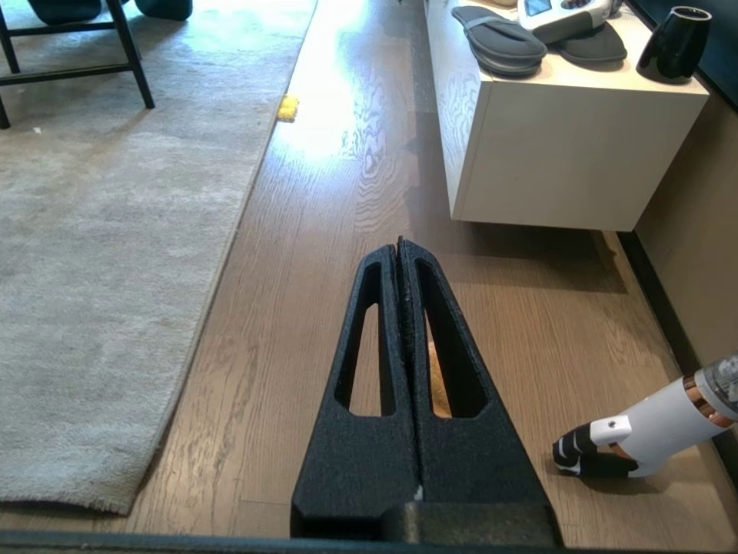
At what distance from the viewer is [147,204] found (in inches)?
45.22

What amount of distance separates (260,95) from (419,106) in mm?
511

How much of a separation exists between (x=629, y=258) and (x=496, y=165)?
1.453 ft

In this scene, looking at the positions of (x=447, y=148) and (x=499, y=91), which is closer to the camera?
(x=499, y=91)

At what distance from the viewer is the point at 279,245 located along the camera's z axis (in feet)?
3.573

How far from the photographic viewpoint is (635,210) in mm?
993

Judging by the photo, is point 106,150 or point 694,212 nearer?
point 694,212

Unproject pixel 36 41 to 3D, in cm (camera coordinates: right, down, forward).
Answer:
(-121.5, -85.9, 174.2)

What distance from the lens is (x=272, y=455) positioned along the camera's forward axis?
2.483 feet

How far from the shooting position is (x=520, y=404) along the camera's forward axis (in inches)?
33.53

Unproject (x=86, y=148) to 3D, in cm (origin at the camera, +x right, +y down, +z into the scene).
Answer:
(-75.9, -34.3, 129.0)

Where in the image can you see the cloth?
[437, 385]

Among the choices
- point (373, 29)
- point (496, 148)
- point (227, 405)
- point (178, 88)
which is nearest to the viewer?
point (227, 405)

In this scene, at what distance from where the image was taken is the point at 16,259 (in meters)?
0.997

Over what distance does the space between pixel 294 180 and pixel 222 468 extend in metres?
0.751

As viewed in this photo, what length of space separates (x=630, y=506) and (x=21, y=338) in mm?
1048

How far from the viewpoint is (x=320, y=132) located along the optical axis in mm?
1435

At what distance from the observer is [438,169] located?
134.2 cm
